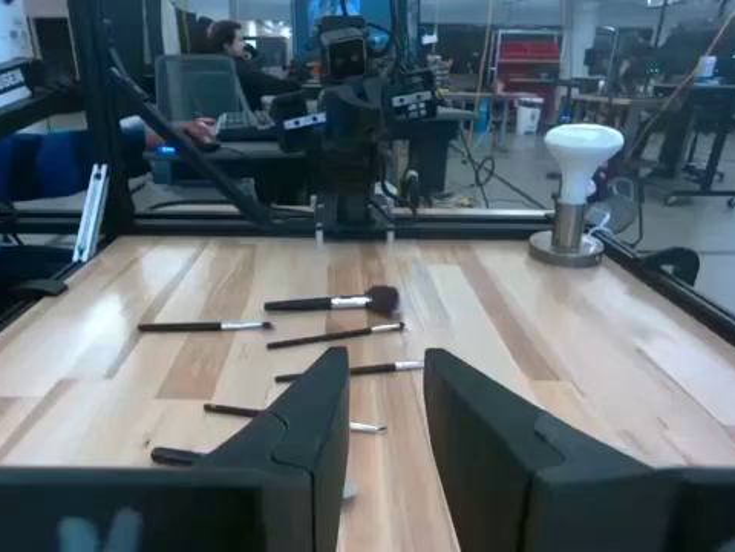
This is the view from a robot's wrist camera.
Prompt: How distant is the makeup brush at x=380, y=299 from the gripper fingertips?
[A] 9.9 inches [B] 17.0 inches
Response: [B] 17.0 inches

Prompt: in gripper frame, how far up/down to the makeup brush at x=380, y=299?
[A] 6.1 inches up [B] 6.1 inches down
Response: [B] 6.1 inches down

